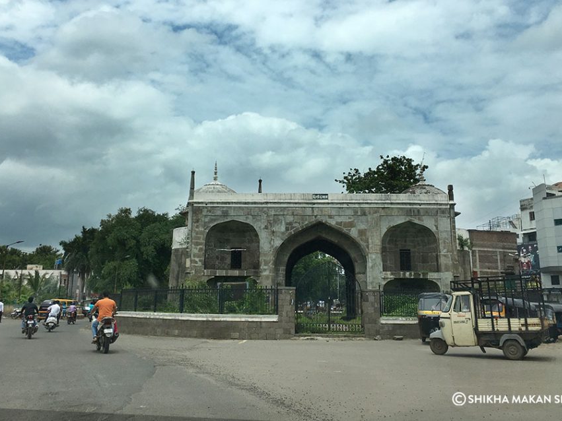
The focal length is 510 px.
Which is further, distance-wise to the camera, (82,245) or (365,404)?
(82,245)

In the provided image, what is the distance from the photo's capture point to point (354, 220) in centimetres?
2575

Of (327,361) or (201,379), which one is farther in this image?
(327,361)

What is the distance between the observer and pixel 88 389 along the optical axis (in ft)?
21.3

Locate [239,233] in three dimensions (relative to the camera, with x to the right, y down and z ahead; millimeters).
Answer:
(-2241, 1265, 27514)

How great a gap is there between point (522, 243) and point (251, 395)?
58693mm

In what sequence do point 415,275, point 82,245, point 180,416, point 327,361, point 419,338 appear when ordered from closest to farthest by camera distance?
point 180,416 < point 327,361 < point 419,338 < point 415,275 < point 82,245

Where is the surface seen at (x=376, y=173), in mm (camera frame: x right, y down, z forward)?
(7313, -2846, 39068)

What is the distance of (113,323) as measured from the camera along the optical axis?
11349 mm

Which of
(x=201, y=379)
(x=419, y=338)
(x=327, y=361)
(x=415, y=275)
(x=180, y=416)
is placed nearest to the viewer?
(x=180, y=416)

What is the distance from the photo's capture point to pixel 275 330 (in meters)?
16.2

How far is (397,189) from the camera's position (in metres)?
37.5

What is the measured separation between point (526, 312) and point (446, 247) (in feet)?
49.4

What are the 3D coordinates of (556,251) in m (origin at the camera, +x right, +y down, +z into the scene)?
(24.23, 3.58, 45.02)

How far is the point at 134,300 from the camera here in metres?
18.8

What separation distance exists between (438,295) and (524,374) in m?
7.26

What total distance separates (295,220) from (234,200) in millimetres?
3262

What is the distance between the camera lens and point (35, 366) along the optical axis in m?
8.61

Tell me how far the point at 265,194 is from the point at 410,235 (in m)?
8.08

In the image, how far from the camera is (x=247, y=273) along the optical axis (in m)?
26.4

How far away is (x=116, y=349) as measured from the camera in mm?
12278

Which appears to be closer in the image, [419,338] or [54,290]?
[419,338]

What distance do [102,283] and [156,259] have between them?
803 cm
